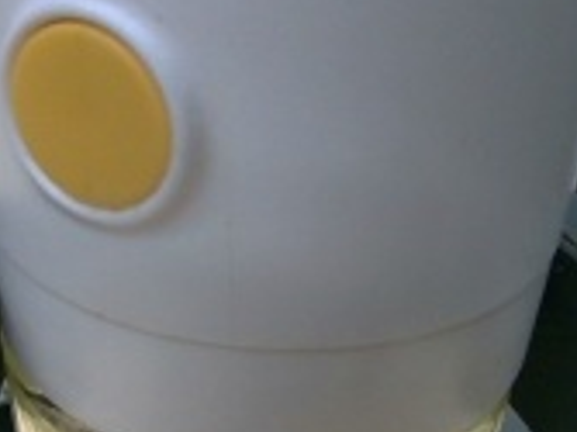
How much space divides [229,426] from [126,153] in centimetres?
2.2

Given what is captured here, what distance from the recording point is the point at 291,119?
4.1 centimetres

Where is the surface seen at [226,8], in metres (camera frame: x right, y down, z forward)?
(-0.003, -0.011, 0.038)

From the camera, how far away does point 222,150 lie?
1.64 inches

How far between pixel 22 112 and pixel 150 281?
0.013 metres

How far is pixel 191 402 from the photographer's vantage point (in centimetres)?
5.3

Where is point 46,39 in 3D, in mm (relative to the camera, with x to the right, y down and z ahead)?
(-14, -10, 41)

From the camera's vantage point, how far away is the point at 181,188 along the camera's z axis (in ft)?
0.141

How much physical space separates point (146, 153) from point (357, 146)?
1.2cm

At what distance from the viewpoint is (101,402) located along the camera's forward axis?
2.21 inches

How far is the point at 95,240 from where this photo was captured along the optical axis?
0.047 metres

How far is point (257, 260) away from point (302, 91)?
11mm

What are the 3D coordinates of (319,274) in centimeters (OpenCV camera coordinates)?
(0.2, 0.4, 4.7)

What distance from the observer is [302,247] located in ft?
0.149

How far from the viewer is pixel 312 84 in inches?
1.58

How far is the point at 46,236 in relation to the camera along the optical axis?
4.9 cm
